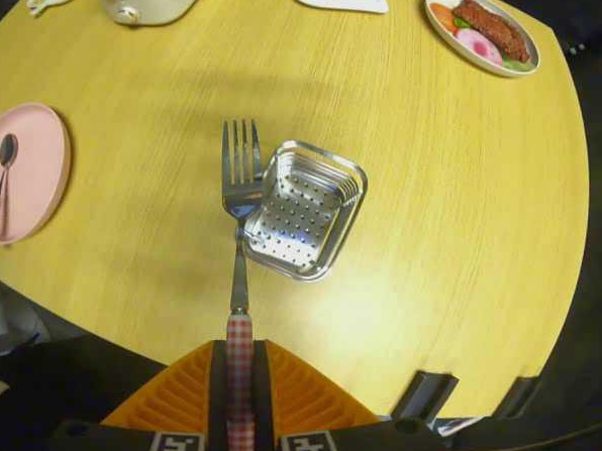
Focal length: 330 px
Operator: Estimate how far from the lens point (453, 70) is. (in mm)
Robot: around 348 millimeters
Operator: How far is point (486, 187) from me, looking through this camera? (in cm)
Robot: around 34 centimeters
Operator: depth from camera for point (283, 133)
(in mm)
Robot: around 334 millimeters
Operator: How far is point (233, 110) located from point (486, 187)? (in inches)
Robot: around 12 inches
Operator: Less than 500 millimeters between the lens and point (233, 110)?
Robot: yes
